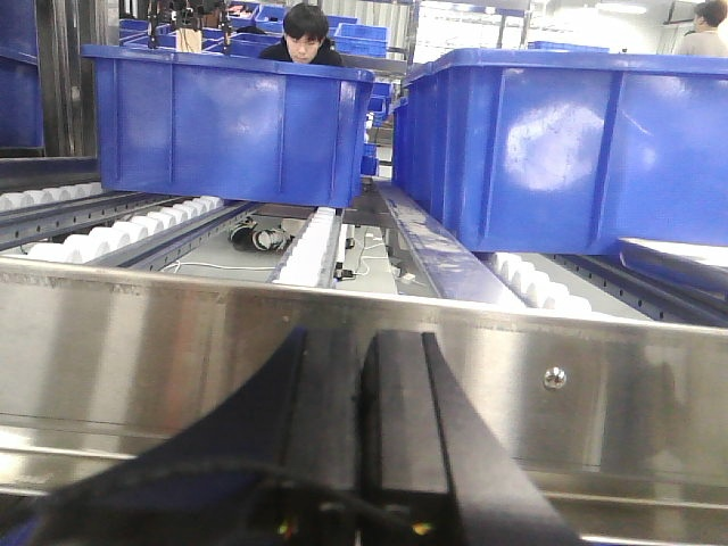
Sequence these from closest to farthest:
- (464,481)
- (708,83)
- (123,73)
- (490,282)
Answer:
(464,481), (490,282), (708,83), (123,73)

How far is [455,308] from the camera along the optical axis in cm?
22.1

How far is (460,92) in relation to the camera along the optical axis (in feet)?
1.587

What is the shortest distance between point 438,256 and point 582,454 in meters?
0.203

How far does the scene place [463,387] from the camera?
223 mm

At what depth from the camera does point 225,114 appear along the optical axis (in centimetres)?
69.3

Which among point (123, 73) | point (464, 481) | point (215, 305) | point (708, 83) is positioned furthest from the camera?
point (123, 73)

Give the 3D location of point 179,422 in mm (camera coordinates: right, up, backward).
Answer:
(-68, -69, -225)

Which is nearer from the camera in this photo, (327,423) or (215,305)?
(327,423)

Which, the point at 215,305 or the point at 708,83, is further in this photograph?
the point at 708,83

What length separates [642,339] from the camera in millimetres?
217

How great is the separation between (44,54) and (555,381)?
0.994 m

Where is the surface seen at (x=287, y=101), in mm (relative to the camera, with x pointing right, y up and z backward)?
(-78, 181, -694)

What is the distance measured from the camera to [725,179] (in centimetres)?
47.9

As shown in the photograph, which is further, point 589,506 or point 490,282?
point 490,282

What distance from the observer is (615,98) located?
1.531ft

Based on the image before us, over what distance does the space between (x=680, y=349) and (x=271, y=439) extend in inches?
7.86

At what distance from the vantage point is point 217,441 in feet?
0.241

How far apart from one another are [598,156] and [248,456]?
1.563ft

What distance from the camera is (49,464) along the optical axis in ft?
0.742

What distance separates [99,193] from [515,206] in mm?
515

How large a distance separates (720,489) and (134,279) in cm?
24.4

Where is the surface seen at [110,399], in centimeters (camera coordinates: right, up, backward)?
(-9.5, -6.0, -22.6)
